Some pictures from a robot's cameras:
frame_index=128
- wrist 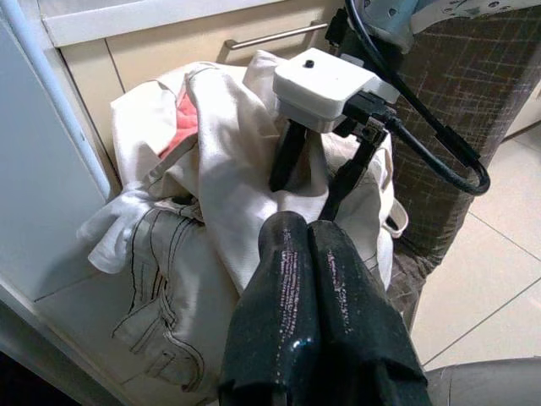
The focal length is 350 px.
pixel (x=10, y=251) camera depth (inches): 12.8
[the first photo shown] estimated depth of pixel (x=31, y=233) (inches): 13.0
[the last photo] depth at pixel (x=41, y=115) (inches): 10.9
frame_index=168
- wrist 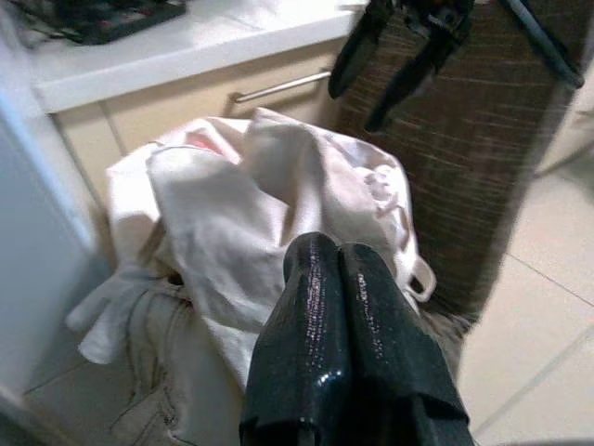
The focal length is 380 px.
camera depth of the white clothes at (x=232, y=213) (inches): 10.5
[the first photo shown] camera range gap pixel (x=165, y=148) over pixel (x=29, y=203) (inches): 2.8
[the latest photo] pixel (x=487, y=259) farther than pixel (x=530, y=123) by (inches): 3.5
